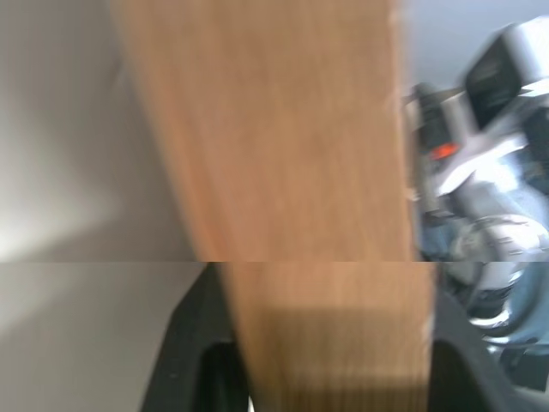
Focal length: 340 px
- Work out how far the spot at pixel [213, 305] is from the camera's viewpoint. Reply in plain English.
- The range from the camera to the spot at pixel [213, 305] is 0.06 m.
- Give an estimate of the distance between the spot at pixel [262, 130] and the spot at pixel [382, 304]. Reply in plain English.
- The vector from the spot at pixel [262, 130] to the spot at pixel [382, 304] has a length of 0.03 m.
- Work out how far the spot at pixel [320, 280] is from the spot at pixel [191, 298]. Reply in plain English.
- The spot at pixel [320, 280] and the spot at pixel [191, 298] sit about 0.03 m from each other.
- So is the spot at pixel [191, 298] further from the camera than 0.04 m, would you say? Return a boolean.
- True
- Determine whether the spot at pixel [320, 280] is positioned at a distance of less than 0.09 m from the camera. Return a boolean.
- True
